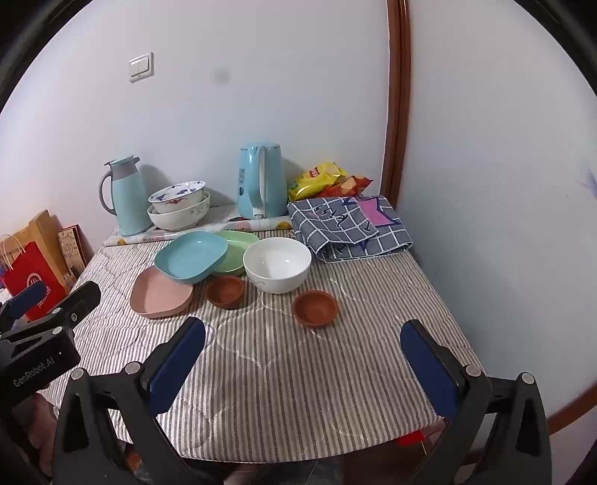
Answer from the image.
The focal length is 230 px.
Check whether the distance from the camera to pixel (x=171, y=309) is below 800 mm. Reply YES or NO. YES
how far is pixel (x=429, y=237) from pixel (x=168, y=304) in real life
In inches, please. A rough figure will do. 27 in
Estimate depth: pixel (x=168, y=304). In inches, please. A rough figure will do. 15 in
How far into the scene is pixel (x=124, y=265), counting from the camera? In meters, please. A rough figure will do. 0.46 m
